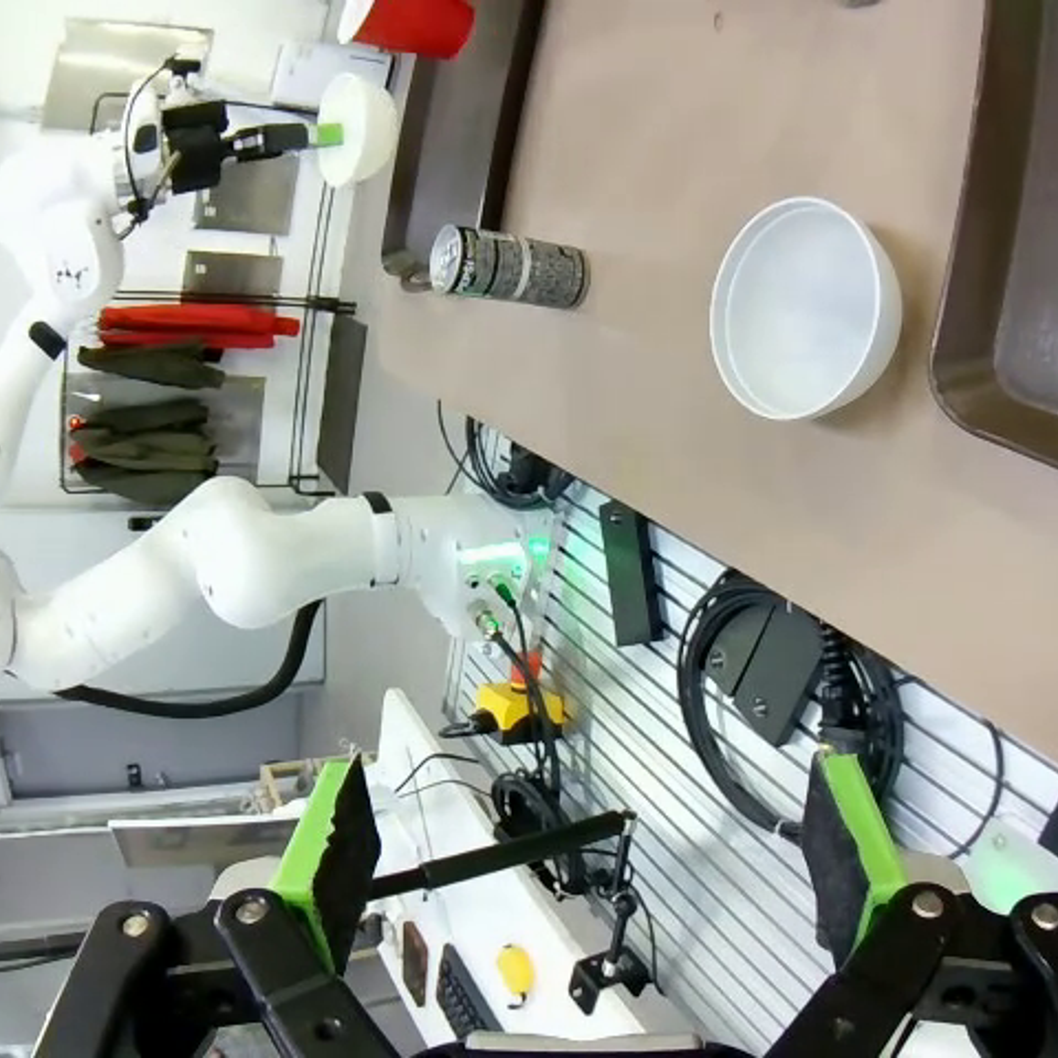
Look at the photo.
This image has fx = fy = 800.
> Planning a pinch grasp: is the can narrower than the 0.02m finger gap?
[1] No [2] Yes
1
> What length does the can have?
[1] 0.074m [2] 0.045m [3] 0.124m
3
